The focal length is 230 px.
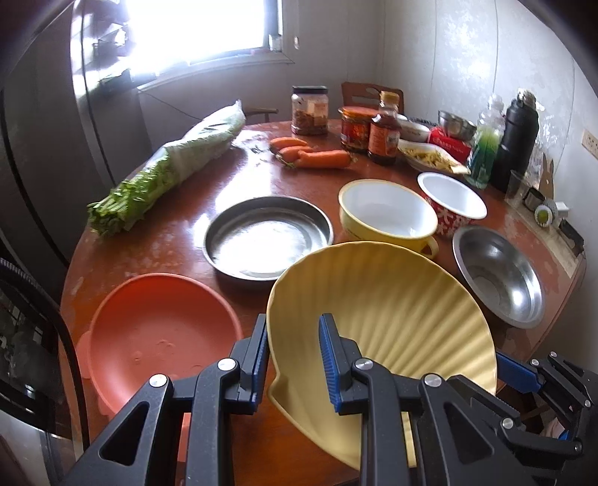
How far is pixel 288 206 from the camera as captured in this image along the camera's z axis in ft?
0.923

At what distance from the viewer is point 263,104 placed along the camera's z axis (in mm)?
1117

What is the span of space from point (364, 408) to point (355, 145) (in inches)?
19.58

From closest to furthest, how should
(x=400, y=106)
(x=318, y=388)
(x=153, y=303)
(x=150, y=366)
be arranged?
(x=318, y=388)
(x=150, y=366)
(x=153, y=303)
(x=400, y=106)

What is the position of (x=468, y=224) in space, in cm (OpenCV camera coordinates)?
(21.0, -4.4, 22.1)

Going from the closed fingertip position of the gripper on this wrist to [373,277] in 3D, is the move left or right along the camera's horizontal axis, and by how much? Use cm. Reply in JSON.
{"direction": "right", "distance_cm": 5.1}

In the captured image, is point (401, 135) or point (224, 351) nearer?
point (224, 351)

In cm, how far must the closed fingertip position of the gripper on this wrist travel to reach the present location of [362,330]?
4.4

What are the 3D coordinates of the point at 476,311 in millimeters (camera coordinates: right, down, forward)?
(120, 34, 116)

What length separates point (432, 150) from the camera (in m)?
0.447

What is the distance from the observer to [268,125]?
2.083 feet

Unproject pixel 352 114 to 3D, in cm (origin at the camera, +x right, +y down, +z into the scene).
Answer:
(11.8, -31.1, 40.4)

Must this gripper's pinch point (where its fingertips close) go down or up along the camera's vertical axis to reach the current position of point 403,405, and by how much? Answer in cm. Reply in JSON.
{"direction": "down", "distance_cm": 1.8}

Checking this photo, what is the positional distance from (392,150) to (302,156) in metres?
0.185

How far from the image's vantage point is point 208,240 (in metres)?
0.234

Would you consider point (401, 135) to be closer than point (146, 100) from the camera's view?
Yes

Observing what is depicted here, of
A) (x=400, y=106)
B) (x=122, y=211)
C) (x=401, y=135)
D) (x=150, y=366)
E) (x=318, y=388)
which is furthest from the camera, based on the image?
(x=400, y=106)

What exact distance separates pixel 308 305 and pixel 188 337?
0.109 meters

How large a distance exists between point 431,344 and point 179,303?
7.93 inches

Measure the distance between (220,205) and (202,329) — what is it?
19.6 centimetres

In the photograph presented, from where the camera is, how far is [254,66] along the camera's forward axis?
3.060 ft

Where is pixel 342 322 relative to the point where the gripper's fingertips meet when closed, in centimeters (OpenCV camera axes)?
(3.0, 0.5, 1.1)

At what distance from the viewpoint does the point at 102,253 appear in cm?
24.7

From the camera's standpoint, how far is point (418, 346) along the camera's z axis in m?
0.127

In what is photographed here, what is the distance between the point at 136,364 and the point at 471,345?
0.257 meters

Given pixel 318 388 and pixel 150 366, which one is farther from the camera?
pixel 150 366

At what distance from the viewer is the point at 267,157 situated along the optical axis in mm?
430
